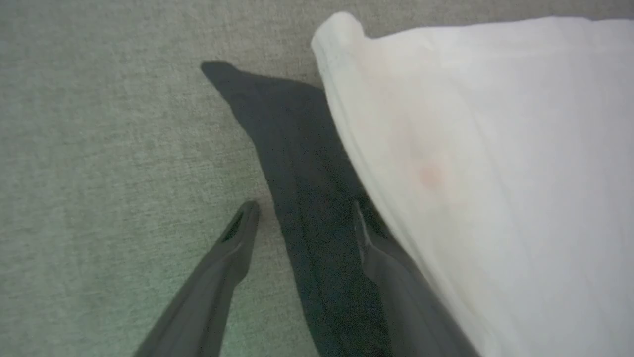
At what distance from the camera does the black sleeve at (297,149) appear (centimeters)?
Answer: 11.4 centimeters.
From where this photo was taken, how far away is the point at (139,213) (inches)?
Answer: 4.0 inches.
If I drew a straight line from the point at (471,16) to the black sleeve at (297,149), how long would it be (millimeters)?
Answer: 125 millimeters.
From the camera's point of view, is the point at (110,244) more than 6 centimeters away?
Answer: Yes.
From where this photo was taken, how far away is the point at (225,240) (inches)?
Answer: 3.2 inches.
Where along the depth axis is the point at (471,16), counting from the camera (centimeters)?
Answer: 13.2 centimeters.
